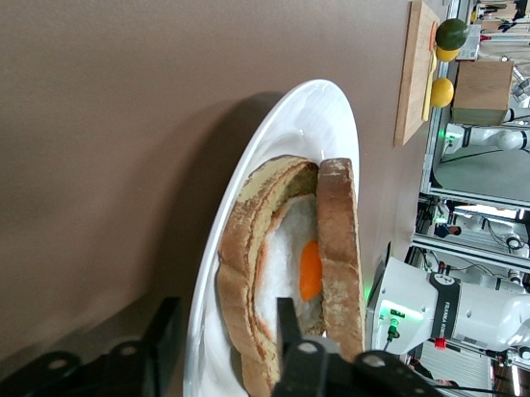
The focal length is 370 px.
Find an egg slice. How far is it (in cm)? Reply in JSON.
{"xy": [289, 273], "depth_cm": 20.4}
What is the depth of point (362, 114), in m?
0.42
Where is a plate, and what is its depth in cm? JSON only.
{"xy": [310, 124], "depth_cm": 22.9}
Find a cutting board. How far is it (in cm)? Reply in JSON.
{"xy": [416, 62], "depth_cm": 63.7}
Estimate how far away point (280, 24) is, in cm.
21.9
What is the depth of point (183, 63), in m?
0.15
